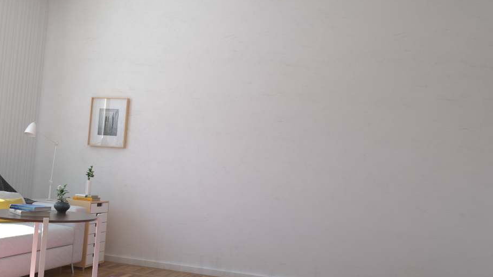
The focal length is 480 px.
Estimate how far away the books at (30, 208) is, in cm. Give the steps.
Endpoints: (9, 206), (51, 208)
True size ≈ 23.1 cm
Size in pixels = √((51 - 9)² + (208 - 206)²) = 42 px
Depth = focal length · true size / size in pixels = 480 · 23.1 / 42 = 264.0 cm
